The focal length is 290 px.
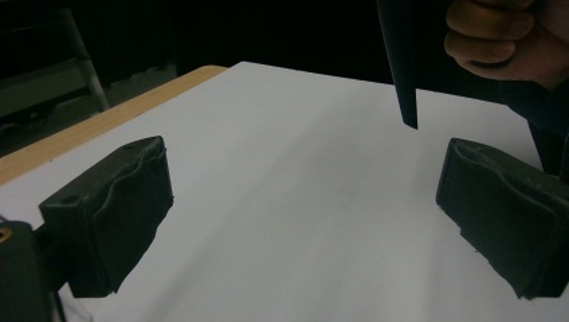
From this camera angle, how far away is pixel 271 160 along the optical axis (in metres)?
0.34

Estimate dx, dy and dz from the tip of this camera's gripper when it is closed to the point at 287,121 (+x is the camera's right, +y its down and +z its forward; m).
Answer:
(0.000, -0.051, 0.302)

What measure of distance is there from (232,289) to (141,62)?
2.54 meters

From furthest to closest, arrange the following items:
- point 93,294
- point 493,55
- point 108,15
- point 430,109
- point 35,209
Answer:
point 108,15
point 430,109
point 35,209
point 493,55
point 93,294

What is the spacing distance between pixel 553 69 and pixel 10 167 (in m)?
0.55

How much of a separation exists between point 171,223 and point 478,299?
246mm

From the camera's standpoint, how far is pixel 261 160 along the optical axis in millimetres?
335

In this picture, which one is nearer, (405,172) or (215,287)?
(215,287)

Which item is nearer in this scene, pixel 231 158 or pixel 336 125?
pixel 231 158

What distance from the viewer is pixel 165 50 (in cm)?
247.3

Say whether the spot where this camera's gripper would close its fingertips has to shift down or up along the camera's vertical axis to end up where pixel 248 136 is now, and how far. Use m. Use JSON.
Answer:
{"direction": "up", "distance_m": 0.028}

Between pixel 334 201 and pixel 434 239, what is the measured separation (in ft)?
0.29

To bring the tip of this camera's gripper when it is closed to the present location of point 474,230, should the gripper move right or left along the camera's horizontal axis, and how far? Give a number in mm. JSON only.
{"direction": "right", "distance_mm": 46}

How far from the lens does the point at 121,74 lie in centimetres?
220.7

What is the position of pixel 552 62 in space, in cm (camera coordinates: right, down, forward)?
(18.1, -6.7, 19.5)

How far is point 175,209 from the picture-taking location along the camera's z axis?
0.893 feet

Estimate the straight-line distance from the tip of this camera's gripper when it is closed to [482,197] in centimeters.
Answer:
5.9

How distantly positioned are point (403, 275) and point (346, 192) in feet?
0.32

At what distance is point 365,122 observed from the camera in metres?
0.41

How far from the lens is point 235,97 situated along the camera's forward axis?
47.6cm

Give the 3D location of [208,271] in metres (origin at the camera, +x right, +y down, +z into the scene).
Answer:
(-0.057, 0.084, 0.220)

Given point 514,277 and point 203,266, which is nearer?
point 514,277

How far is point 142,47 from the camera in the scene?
228.3 cm

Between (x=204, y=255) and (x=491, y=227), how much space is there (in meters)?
0.20

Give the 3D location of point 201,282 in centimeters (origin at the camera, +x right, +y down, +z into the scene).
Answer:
(-6.1, 8.9, 21.3)

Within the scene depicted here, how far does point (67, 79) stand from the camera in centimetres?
156.0

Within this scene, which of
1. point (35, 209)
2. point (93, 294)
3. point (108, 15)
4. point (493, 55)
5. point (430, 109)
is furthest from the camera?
point (108, 15)
